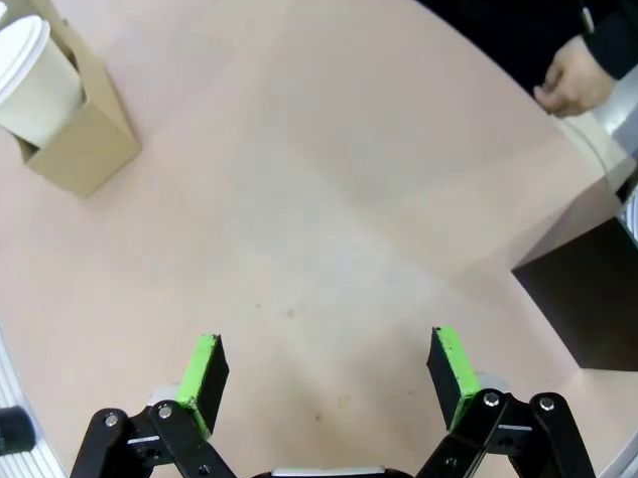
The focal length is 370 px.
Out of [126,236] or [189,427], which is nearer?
[189,427]

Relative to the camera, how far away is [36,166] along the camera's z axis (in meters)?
0.249

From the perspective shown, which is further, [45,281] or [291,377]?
[45,281]

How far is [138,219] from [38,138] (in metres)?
0.123

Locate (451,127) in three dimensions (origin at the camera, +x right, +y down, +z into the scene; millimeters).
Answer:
(117, -100, 301)

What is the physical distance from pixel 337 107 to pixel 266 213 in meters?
0.116

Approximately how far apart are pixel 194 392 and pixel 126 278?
0.239 m

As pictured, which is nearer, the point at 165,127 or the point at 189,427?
the point at 189,427

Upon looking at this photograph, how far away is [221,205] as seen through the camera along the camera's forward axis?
0.303 metres

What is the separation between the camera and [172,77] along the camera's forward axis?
34.7cm

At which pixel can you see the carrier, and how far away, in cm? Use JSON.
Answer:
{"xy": [83, 150], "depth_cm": 27.4}

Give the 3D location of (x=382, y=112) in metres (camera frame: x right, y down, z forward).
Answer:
(0.056, -0.113, 0.311)

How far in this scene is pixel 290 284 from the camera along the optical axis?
0.921 feet

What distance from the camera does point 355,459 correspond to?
0.243 metres

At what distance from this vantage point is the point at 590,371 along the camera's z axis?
0.236 metres

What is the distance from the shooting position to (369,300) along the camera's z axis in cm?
27.2

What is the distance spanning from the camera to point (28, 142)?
25.6 cm

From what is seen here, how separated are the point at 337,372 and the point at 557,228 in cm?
20.2
